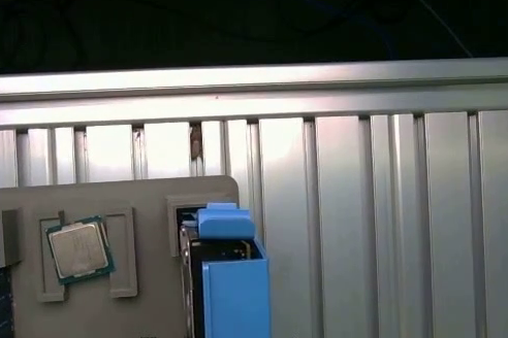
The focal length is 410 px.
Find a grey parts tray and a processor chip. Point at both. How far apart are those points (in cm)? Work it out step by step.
Grey parts tray: pixel (80, 330), depth ≈ 27.3 cm
Processor chip: pixel (80, 244), depth ≈ 26.1 cm
Difference in the image plane ≈ 5.9 cm
Depth difference = 27.3 - 26.1 = 1.2 cm
Distance = √(difference in the image plane² + depth difference²) = √(5.9² + 1.2²) = 6.0 cm
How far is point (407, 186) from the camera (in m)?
0.290
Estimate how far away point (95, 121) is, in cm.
28.1
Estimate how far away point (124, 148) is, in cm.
28.2
